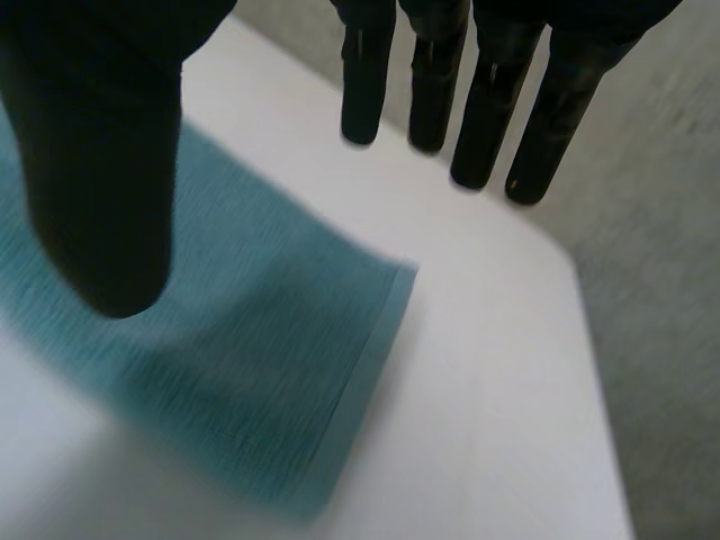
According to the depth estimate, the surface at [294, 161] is 403 mm from the camera.
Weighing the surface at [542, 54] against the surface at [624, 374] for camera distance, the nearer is the surface at [542, 54].
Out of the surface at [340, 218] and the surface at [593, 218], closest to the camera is the surface at [340, 218].
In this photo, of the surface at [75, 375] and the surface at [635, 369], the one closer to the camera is the surface at [75, 375].
